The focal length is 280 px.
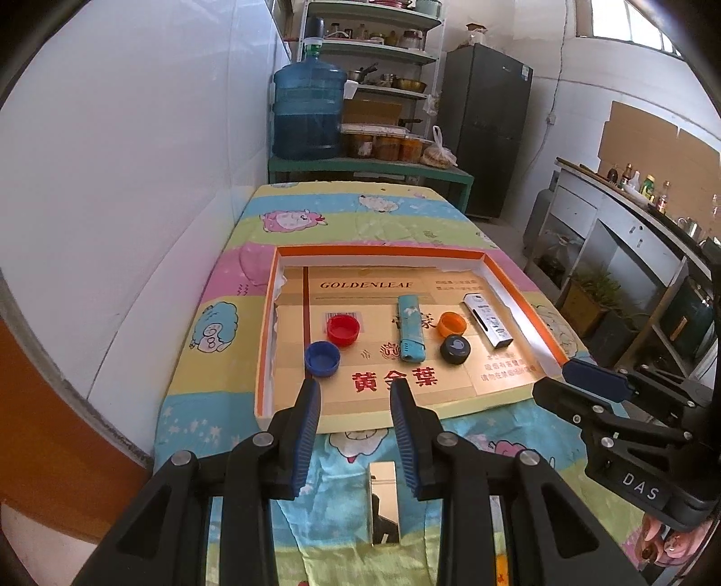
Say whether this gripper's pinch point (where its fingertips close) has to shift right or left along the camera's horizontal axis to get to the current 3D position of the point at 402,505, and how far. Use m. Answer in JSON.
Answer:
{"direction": "right", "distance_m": 0.032}

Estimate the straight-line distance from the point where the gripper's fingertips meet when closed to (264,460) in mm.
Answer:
66

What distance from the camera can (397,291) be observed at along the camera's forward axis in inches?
12.94

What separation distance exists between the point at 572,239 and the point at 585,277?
0.815 ft

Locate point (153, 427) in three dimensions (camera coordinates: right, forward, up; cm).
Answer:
(-17.3, 17.4, -9.5)

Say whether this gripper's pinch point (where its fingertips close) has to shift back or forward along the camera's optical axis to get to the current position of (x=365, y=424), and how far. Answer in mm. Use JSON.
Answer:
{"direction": "forward", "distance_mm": 58}

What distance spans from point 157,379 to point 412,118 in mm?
2433

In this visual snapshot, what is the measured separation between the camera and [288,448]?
75 millimetres

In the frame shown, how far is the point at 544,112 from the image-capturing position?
135.9 centimetres

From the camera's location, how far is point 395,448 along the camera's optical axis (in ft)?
0.622

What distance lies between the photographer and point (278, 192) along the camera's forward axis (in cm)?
60.6

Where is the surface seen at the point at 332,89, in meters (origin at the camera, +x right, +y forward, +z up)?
(-0.086, 0.738, 0.796)

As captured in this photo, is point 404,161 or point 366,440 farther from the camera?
point 404,161

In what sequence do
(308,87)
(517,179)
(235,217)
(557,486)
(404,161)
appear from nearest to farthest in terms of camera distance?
1. (557,486)
2. (235,217)
3. (308,87)
4. (404,161)
5. (517,179)

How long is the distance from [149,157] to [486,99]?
7.123ft

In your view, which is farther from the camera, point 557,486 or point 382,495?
point 382,495

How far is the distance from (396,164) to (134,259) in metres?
0.981

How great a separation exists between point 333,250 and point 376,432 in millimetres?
230

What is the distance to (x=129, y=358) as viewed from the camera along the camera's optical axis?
158 millimetres

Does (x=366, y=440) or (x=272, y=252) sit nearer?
(x=366, y=440)

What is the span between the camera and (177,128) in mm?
199

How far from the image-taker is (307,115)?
2.599 feet

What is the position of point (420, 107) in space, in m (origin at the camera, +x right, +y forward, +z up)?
(0.494, 1.676, 1.619)

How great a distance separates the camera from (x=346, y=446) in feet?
0.613

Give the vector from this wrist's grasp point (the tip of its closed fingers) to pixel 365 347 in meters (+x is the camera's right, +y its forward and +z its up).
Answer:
(0.008, 0.129, 0.004)

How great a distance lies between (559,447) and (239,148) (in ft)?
2.285

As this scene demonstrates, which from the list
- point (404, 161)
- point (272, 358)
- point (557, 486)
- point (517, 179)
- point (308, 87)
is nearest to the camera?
point (557, 486)
